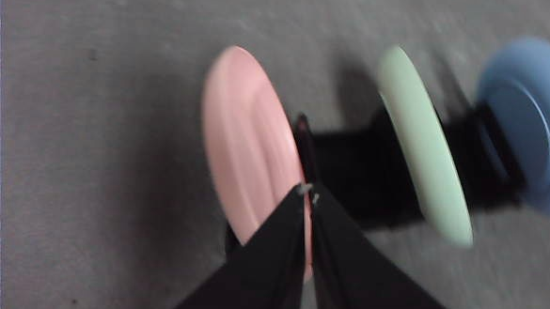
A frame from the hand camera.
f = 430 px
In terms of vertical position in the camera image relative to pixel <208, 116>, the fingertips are further down.
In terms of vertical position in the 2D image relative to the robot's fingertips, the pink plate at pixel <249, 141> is further up.
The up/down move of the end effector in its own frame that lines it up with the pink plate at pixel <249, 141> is 11.1 centimetres down.
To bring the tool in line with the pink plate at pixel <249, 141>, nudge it left.
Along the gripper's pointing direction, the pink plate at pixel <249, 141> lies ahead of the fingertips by 25.8 centimetres.
